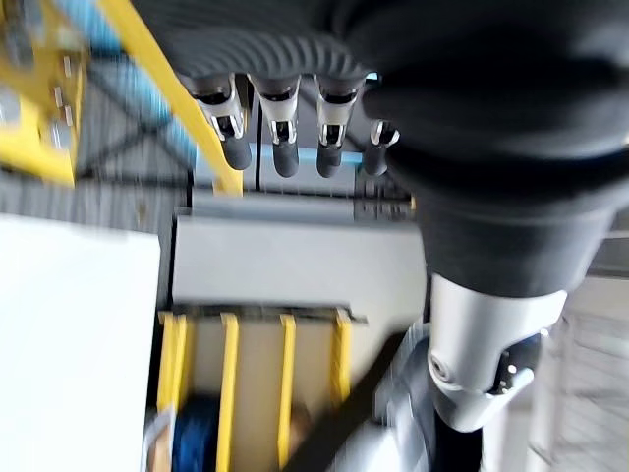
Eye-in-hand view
### What's the z-distance of the point at (263, 87) from the camera in inches?
4.8

### Out of the point at (291, 126) and the point at (179, 23), which is closer in?
point at (179, 23)

### I'm trying to tell which is farther from the camera, the point at (435, 448) or the point at (484, 29).
point at (435, 448)

### Camera-to-point at (335, 153) range in inches?
6.2

